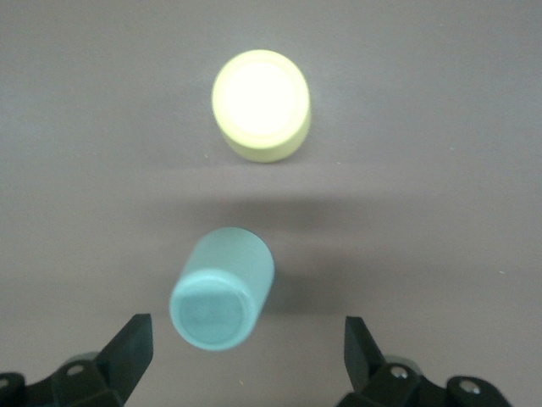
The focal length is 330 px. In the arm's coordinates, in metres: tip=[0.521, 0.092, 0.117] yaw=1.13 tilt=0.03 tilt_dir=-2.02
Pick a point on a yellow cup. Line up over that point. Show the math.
Yellow cup: pixel (262, 103)
Where the gripper would land: (258, 284)
Gap right in the image ~ 0.004 m
Gap up in the image ~ 0.114 m
Image right, in the arm's axes = (cos(yaw), sin(yaw)) = (cos(1.13), sin(1.13)) = (0.427, 0.904)
Image up, in the arm's axes = (-sin(yaw), cos(yaw)) = (-0.904, 0.427)
Move = gap right * image right + gap up * image up = 0.004 * (0.427, 0.904) + 0.114 * (-0.904, 0.427) = (-0.101, 0.052) m
Goal = tip + move = (0.521, 0.092) + (-0.101, 0.052) = (0.420, 0.144) m
Length of the move = sqrt((-0.101)**2 + 0.052**2) = 0.114 m
Lined up already (within 0.02 m)? 0.114 >= 0.02, so no
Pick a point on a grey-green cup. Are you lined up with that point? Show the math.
Grey-green cup: pixel (222, 291)
Where the gripper would land: (258, 284)
Gap right in the image ~ -0.022 m
Gap up in the image ~ 0.002 m
Image right, in the arm's axes = (cos(yaw), sin(yaw)) = (cos(1.13), sin(1.13)) = (0.427, 0.904)
Image up, in the arm's axes = (-sin(yaw), cos(yaw)) = (-0.904, 0.427)
Move = gap right * image right + gap up * image up = -0.022 * (0.427, 0.904) + 0.002 * (-0.904, 0.427) = (-0.011, -0.019) m
Goal = tip + move = (0.521, 0.092) + (-0.011, -0.019) = (0.510, 0.073) m
Length of the move = sqrt((-0.011)**2 + (-0.019)**2) = 0.022 m
Lined up (within 0.02 m)? 0.022 >= 0.02, so no
